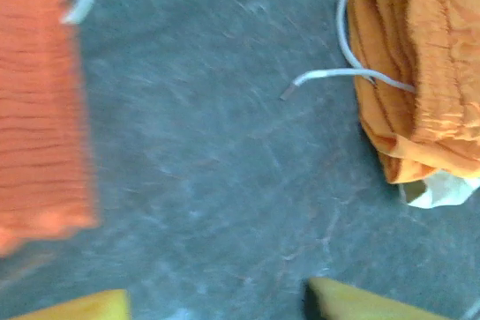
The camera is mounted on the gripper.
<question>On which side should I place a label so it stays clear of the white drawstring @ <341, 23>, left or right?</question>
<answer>left</answer>
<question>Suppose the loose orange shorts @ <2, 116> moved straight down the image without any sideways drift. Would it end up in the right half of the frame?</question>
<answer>no</answer>
